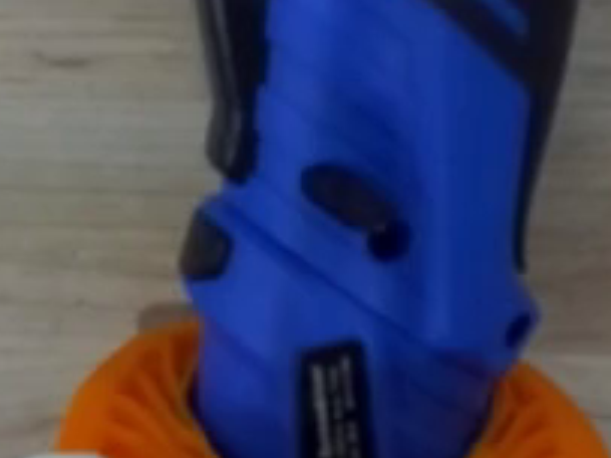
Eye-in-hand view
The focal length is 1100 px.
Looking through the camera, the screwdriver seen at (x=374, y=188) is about 0.163m away.
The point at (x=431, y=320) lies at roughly 0.161m from the camera.
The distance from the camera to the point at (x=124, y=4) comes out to 0.187m.
